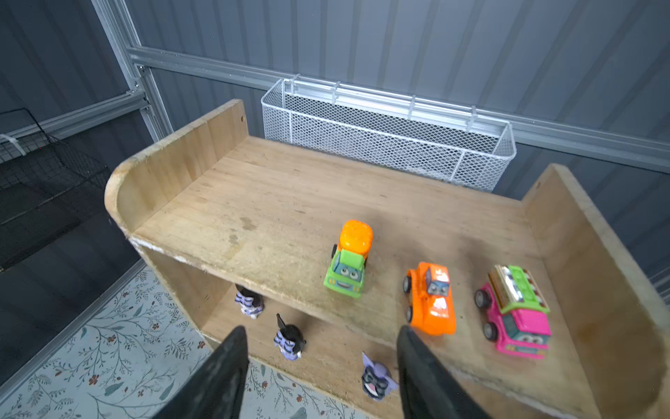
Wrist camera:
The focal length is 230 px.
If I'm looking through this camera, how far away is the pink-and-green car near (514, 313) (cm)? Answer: The camera is 15.4 centimeters from the pink-and-green car near (514, 313).
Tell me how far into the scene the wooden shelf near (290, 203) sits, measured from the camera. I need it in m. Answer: Approximately 0.260 meters.
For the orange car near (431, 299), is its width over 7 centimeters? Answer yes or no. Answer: No.
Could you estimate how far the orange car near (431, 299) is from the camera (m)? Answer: It's 0.162 meters away.
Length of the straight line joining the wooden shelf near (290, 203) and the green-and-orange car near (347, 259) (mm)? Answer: ~108 millimeters
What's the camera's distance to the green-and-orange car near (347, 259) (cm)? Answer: The depth is 17.5 centimeters.
